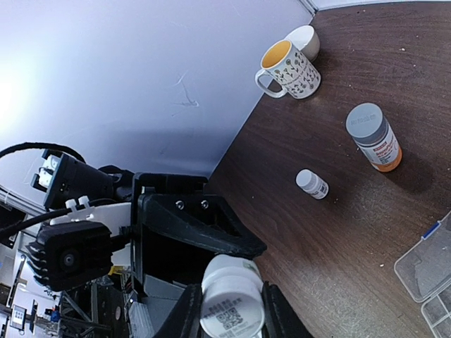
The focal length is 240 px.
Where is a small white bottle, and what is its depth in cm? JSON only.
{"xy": [309, 181], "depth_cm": 35.2}
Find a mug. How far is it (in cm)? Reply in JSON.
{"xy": [284, 63], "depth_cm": 44.1}
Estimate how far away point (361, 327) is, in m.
0.236
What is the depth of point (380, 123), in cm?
23.6
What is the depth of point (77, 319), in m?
2.492
